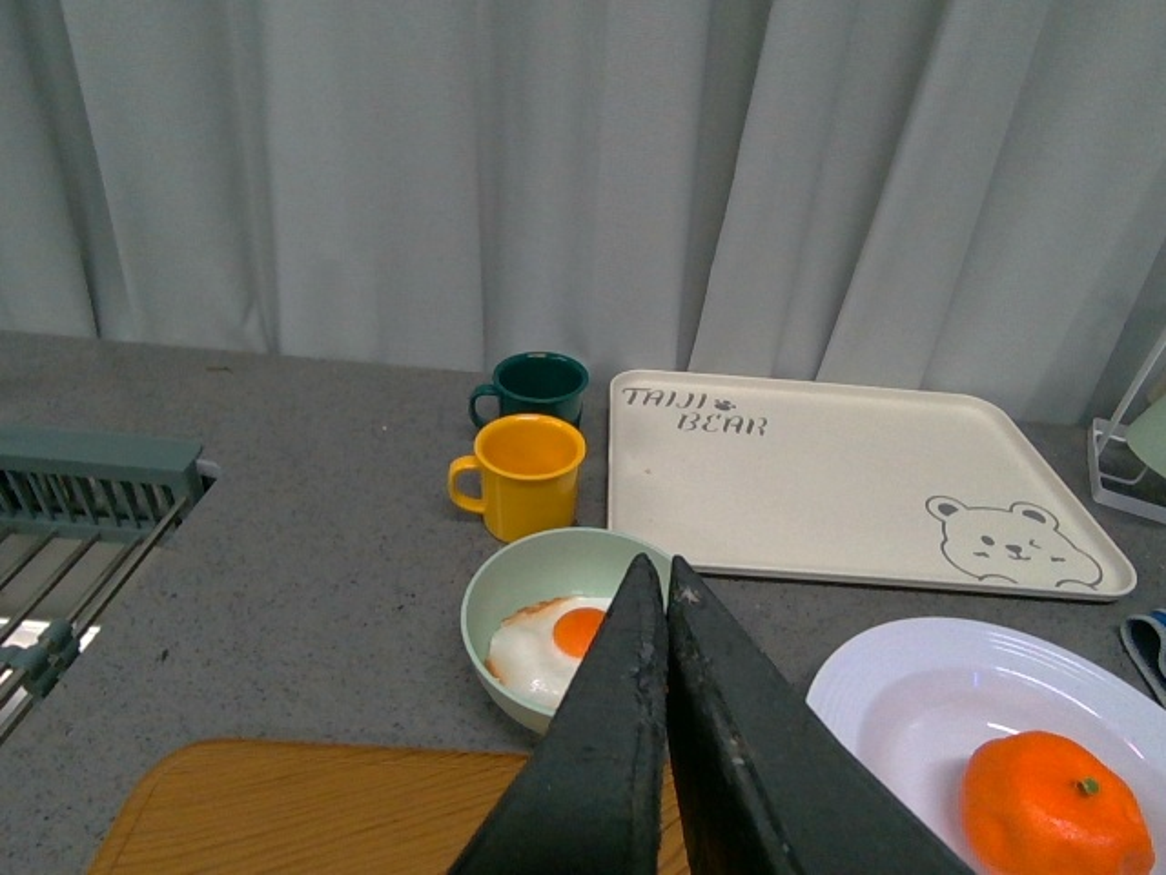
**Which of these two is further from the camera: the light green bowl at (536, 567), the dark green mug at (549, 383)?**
the dark green mug

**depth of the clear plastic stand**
611mm

